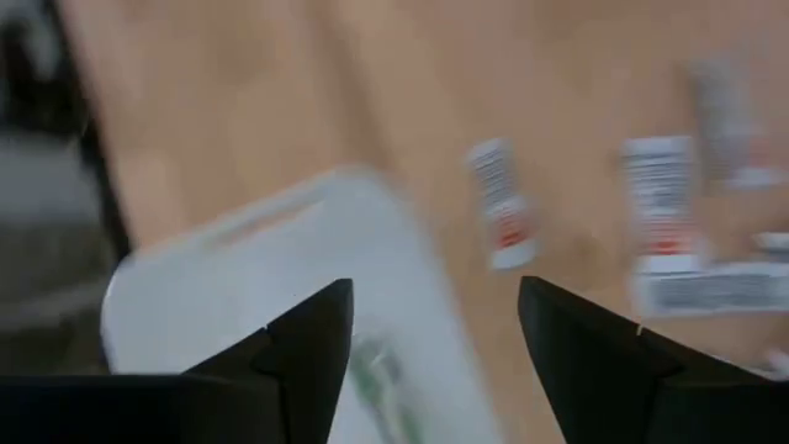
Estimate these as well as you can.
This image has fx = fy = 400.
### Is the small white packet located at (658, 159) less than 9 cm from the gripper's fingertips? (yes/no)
no

